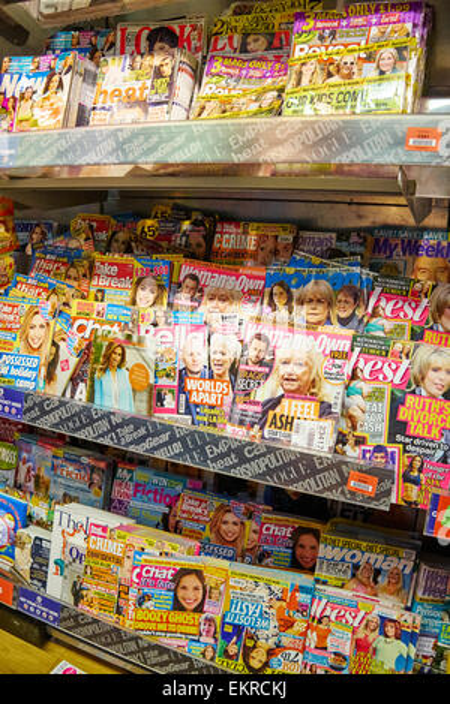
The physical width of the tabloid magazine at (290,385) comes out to 0.22 metres.
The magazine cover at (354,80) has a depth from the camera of 1.76 metres.
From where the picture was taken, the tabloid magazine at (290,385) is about 1.88 metres away.
